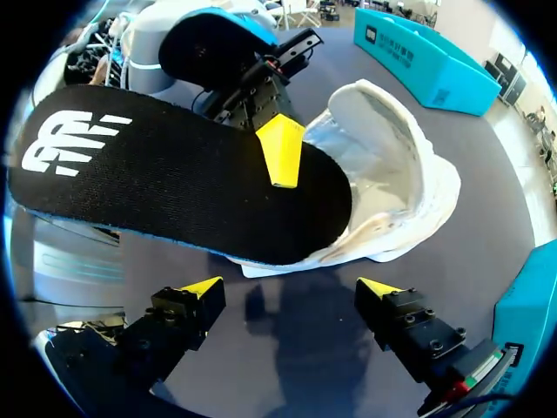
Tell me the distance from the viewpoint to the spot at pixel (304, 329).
17.4 centimetres
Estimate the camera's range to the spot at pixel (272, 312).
18.3 centimetres
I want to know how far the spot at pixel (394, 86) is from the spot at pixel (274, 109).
37.2 centimetres
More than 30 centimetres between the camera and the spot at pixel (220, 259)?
no
